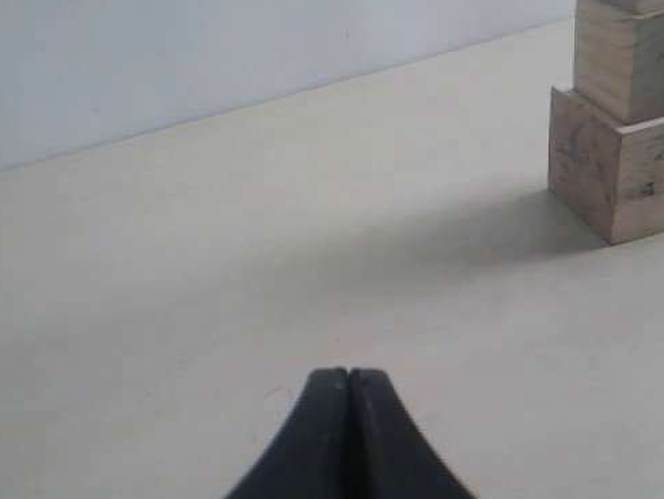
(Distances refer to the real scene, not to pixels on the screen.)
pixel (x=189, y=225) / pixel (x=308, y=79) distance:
24.9 cm
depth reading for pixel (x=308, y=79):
69.0 cm
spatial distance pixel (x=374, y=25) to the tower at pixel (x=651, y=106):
36.7 cm
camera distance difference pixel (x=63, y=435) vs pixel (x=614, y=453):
6.5 cm
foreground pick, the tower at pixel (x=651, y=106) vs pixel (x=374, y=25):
the tower at pixel (x=651, y=106)
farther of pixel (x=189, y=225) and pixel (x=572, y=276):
pixel (x=189, y=225)
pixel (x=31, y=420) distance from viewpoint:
37.6 cm
